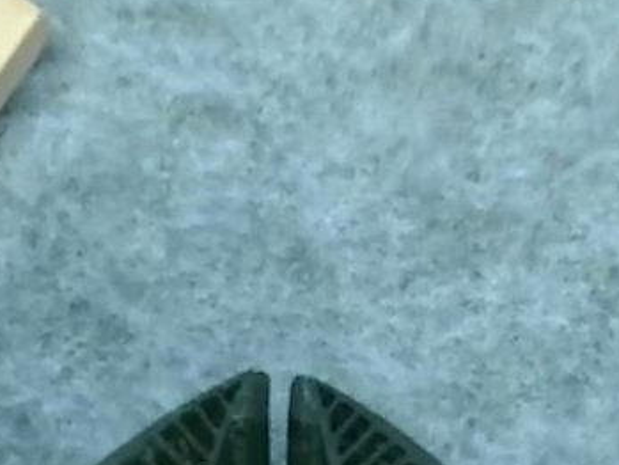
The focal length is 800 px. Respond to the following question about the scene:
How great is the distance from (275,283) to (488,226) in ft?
0.128

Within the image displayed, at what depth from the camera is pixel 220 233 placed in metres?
0.135

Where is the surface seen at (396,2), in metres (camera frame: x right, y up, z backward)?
(0.016, 0.041, -0.145)

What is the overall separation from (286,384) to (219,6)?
2.62 inches

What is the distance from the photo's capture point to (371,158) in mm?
140

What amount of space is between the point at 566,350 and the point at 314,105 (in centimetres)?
6.1

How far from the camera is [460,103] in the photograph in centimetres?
14.3

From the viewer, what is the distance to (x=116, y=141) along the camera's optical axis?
136 mm

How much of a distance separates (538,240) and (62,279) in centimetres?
8.1

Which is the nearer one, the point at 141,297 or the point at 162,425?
the point at 162,425

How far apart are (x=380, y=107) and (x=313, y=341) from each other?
0.141 feet

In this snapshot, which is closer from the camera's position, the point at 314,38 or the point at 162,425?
the point at 162,425

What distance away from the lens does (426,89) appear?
0.143 metres

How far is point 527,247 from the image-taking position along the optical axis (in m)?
0.140

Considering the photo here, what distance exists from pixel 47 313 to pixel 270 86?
2.10 inches

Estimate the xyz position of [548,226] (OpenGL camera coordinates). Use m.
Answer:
(0.042, 0.001, -0.141)

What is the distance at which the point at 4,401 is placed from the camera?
0.416 ft

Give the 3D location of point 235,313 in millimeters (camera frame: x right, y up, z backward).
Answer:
(-12, -13, -133)

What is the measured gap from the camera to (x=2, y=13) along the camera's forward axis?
12.9cm

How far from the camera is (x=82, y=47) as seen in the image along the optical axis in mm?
138
